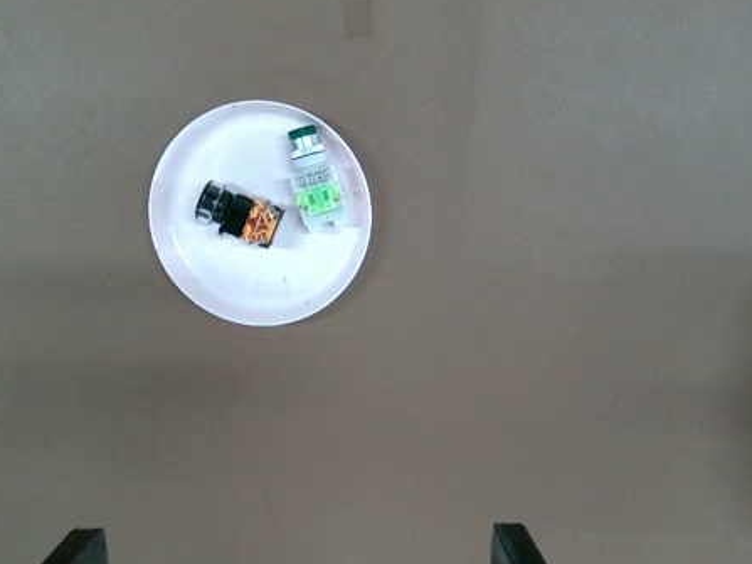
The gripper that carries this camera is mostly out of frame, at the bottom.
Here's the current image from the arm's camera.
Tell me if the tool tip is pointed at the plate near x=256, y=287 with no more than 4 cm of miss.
Nope.
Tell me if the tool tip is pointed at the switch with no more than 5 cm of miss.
Nope.
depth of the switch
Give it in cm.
In this image, the depth of the switch is roughly 52.6 cm.
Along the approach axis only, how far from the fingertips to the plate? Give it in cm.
To be level with the plate, the gripper must still advance 40.4 cm.
